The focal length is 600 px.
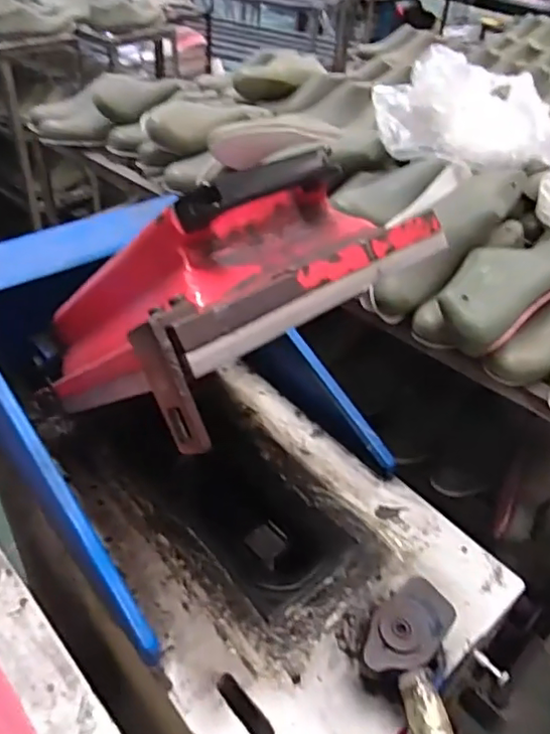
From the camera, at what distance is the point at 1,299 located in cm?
86.5

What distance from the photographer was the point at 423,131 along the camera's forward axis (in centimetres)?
84.6

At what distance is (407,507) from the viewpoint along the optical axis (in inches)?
31.79

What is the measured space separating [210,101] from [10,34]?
2.948 ft

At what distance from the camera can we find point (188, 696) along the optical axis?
2.039 ft

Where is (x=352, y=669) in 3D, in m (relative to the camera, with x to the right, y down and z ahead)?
(0.083, 0.322, 0.653)

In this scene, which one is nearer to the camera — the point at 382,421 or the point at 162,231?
the point at 162,231

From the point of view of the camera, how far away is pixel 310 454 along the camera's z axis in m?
0.86

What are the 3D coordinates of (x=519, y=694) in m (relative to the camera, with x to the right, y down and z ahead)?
(0.562, 0.751, 1.401)

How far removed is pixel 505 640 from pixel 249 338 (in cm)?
124.4

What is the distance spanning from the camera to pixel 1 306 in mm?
864

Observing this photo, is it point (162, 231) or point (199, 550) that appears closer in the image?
point (162, 231)

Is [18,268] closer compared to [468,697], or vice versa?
[18,268]

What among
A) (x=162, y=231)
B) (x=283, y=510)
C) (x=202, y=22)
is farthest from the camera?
(x=202, y=22)

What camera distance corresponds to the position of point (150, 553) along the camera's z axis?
28.85 inches

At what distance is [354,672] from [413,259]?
442 mm

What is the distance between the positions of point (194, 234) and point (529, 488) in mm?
598

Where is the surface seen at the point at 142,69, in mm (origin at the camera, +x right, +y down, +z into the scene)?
(-511, -1147, 2248)

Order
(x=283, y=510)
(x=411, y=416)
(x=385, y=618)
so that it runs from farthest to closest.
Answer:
(x=411, y=416), (x=283, y=510), (x=385, y=618)

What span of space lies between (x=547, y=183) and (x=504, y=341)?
0.28 metres

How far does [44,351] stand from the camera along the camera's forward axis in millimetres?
839

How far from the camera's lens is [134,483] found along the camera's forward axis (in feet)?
2.66

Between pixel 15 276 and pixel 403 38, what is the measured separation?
1.37m
